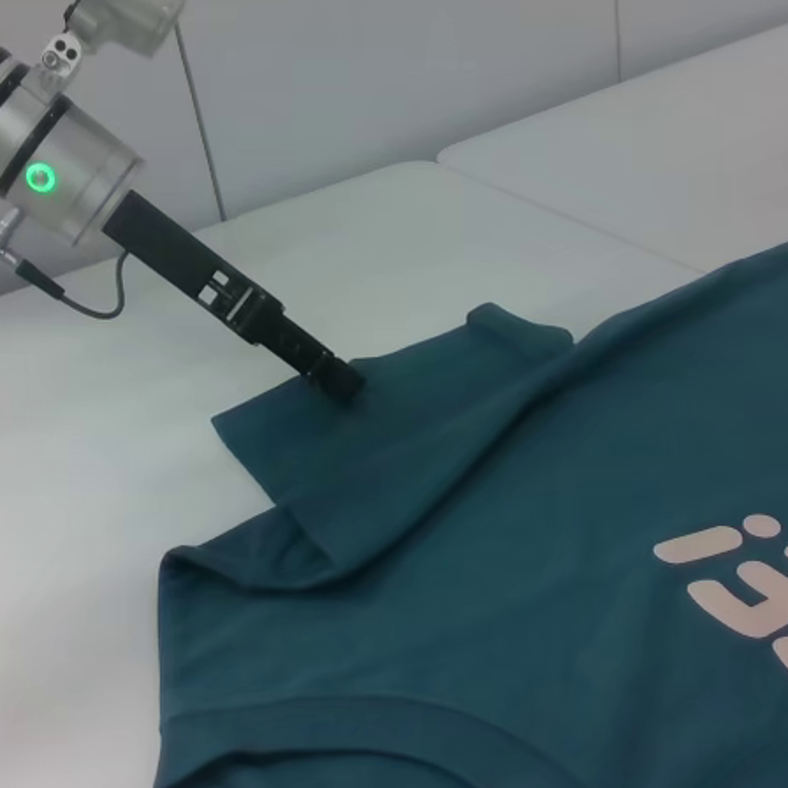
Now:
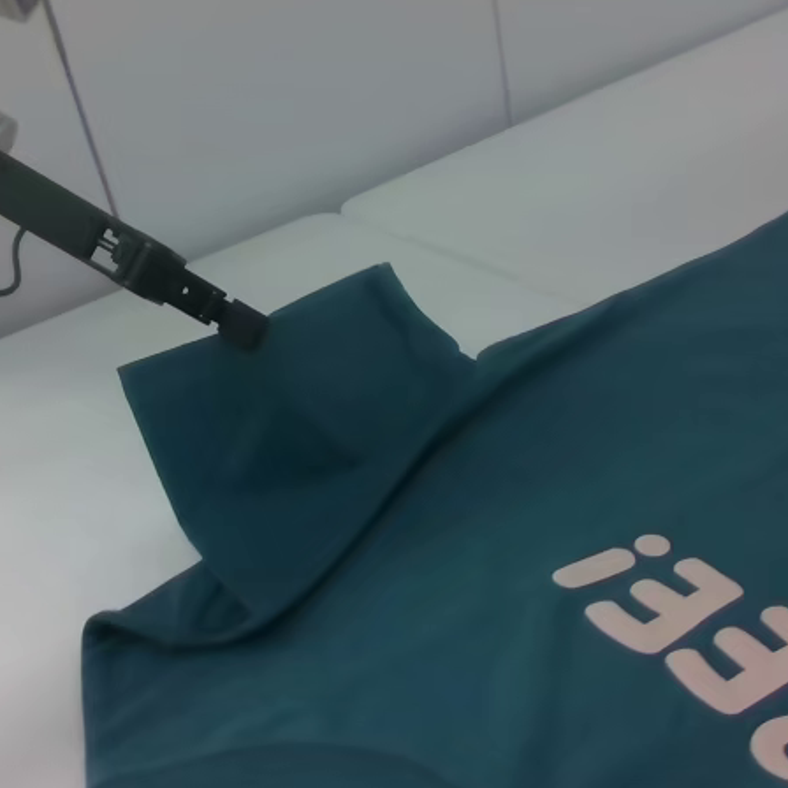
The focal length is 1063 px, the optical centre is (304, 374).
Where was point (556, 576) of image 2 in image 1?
[657, 549]
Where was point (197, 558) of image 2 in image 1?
[278, 504]
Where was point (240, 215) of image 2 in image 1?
[333, 158]
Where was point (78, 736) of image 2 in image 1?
[152, 667]
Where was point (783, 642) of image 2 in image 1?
out of view
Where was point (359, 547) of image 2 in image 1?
[446, 503]
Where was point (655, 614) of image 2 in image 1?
[762, 598]
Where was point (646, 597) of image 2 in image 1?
[753, 579]
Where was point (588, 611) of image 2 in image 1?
[690, 588]
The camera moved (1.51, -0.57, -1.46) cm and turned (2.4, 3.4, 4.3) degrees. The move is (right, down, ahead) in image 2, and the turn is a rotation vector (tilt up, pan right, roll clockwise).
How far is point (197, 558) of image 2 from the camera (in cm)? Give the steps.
In image 1: (278, 504)
Lens distortion: small
Corrected for the turn = (278, 504) rotated by (-2.4, -3.4, -4.3) degrees = (226, 554)
Disparity in x = 226 - 197 = 29 px
Pixels from centre = 226 - 304 = -78 px
Depth = (focal length * move right - pixels from centre * move ahead) / disparity = (1063 * 1.51 - (-78) * (-1.46)) / 29 = (1605.13 - 113.88) / 29 = 1491.25 / 29 = 51.4 cm
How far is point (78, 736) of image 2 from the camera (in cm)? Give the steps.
In image 1: (152, 667)
Lens distortion: small
Corrected for the turn = (152, 667) rotated by (-2.4, -3.4, -4.3) degrees = (109, 732)
Disparity in x = 109 - 78 = 31 px
Pixels from centre = 109 - 304 = -195 px
Depth = (focal length * move right - pixels from centre * move ahead) / disparity = (1063 * 1.51 - (-195) * (-1.46)) / 31 = (1605.13 - 284.7) / 31 = 1320.43 / 31 = 42.6 cm
